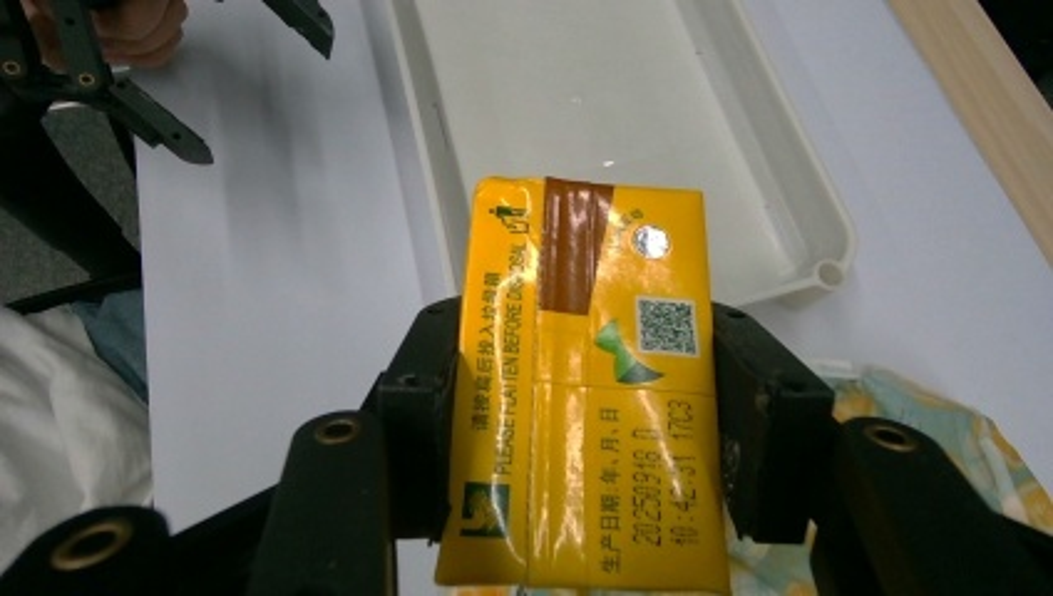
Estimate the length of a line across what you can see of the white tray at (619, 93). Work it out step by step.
Real span: about 23.4 cm
Edges: (398, 152), (810, 152)
Span in the image = 810 - 398 = 412 px
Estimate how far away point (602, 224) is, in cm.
9.1
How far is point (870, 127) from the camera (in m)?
0.339
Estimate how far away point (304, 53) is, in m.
0.353
